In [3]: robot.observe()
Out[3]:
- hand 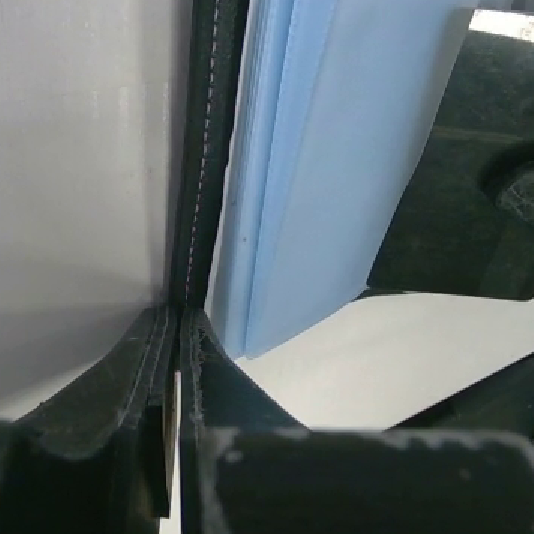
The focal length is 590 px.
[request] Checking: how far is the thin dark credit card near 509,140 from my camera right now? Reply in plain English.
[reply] Looking through the camera, the thin dark credit card near 509,140 is about 15.4 centimeters away.
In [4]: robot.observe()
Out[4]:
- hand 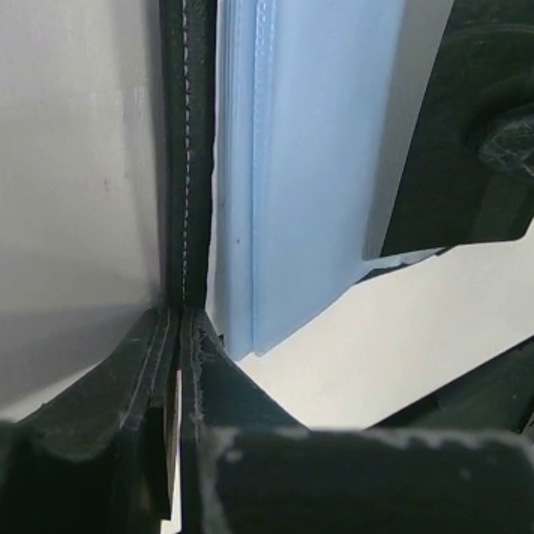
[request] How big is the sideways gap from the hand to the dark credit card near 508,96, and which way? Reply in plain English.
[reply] Lining my fingers up with the dark credit card near 508,96 takes a sideways move of 8.4 centimeters right.
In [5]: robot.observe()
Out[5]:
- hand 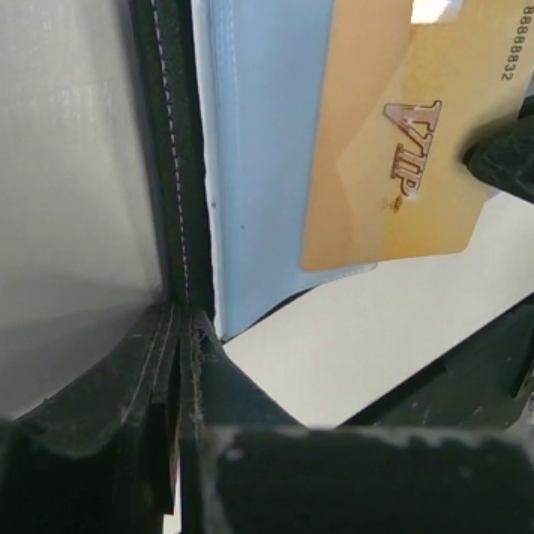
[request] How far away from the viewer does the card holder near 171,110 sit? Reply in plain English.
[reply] The camera is separated from the card holder near 171,110 by 11.3 centimeters.
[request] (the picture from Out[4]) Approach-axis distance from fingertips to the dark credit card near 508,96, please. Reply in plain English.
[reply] The forward distance from the fingertips along the gripper's pointing direction to the dark credit card near 508,96 is 4.6 centimeters.
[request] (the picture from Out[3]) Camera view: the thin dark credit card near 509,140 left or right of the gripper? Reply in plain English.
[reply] To line up with the thin dark credit card near 509,140, the gripper must shift right.
